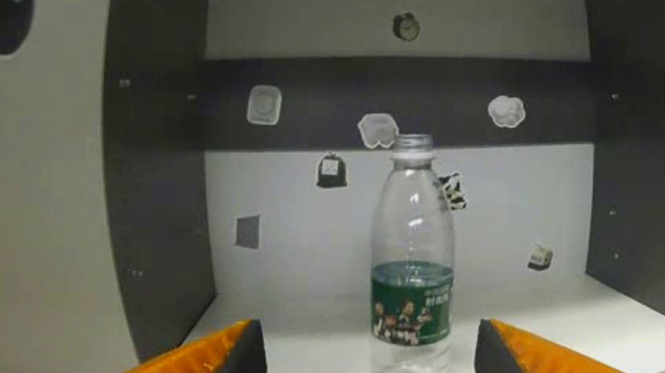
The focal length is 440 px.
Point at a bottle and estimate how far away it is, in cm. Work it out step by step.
Location: (414, 232)
Endpoints: (372, 265), (453, 265)
Apparent size = 453 - 372 = 81 px
Actual size ≈ 5.7 cm
Distance from the camera = focal length · actual size / apparent size = 440 · 5.7 / 81 = 31.0 cm
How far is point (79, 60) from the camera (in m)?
0.20
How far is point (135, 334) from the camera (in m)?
0.26
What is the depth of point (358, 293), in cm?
50.9
